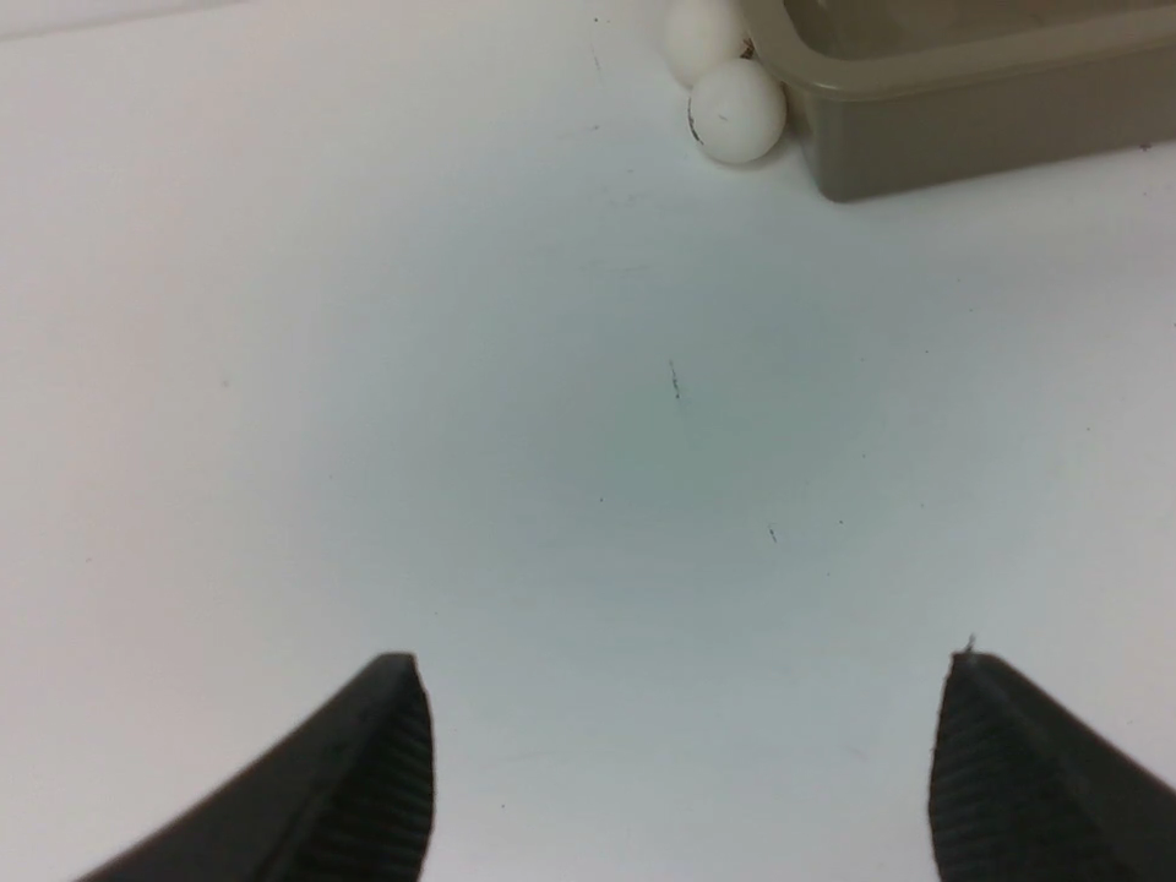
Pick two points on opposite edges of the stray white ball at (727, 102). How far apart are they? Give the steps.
Physical size: about 3.8 cm
Edge pixels: (703, 76), (769, 148)
Size in pixels = sqrt((769 - 703)^2 + (148 - 76)^2) = 98 px
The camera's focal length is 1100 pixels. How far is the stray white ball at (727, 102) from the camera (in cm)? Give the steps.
Distance = focal length * physical size / size in pixels = 1100 * 3.8 / 98 = 42.7 cm
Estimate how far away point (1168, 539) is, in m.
0.369
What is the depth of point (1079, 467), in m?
0.383
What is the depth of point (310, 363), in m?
0.410
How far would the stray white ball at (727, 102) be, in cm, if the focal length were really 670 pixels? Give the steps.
Distance = focal length * physical size / size in pixels = 670 * 3.8 / 98 = 26.0 cm
